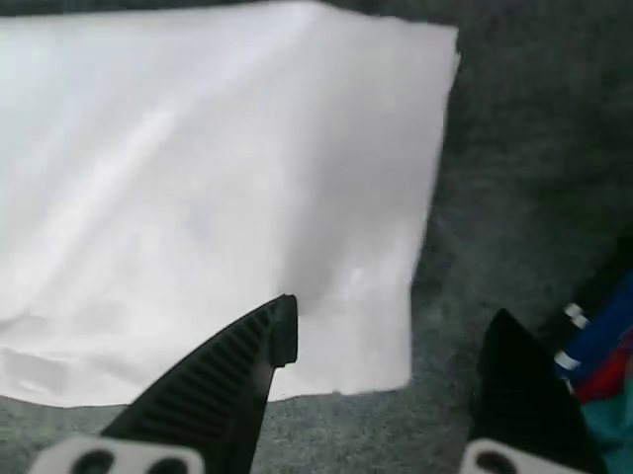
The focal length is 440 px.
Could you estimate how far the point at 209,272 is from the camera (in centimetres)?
15.9

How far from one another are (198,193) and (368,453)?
0.144 metres

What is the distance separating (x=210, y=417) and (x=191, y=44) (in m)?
0.096

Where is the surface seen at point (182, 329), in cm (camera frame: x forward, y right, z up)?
(17.3, -5.6, -3.6)

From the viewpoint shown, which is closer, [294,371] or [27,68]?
[27,68]

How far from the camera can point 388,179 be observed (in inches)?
5.48

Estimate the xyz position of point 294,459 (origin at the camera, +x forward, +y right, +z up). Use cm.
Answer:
(21.2, -1.5, -10.5)

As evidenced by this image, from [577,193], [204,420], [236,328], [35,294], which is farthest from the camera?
[35,294]

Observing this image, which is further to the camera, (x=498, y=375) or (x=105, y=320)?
(x=105, y=320)

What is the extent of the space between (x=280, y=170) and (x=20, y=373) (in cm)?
14.8

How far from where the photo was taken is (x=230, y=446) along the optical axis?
81 mm

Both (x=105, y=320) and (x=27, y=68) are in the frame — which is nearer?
(x=27, y=68)

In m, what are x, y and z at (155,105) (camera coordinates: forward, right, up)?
(0.131, -0.050, 0.039)

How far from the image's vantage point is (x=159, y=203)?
0.146 meters

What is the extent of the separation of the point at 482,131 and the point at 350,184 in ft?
0.137

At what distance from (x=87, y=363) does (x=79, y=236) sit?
62mm

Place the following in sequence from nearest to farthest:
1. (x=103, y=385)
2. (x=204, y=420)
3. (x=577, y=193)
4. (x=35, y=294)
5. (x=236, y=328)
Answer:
(x=204, y=420)
(x=236, y=328)
(x=577, y=193)
(x=35, y=294)
(x=103, y=385)

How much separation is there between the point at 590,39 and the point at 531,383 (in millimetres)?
91

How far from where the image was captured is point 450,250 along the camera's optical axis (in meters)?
0.150

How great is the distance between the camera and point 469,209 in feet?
0.469

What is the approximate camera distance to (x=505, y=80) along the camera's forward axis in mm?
124

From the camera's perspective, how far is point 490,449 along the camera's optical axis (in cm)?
7.3

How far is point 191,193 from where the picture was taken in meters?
0.144
